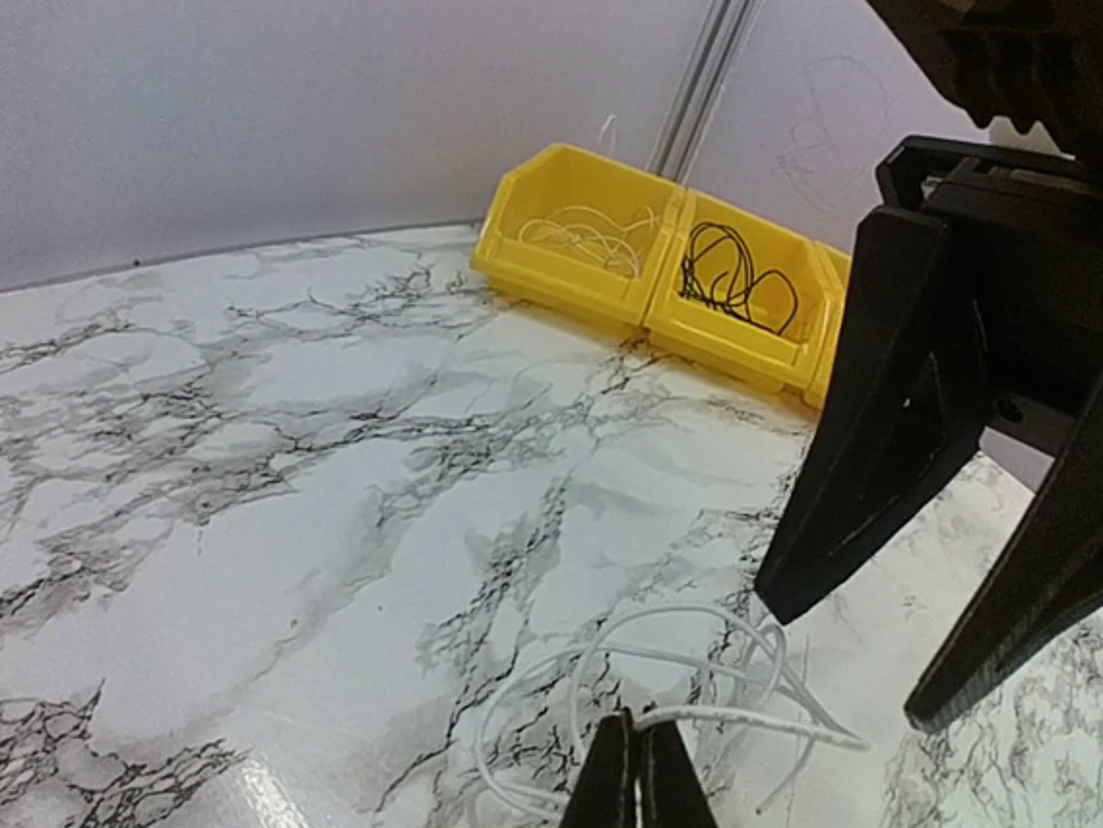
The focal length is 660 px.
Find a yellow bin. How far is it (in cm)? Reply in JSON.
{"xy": [578, 225], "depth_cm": 55.9}
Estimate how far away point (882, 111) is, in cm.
55.7
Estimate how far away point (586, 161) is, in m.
0.529
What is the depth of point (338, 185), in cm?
44.7
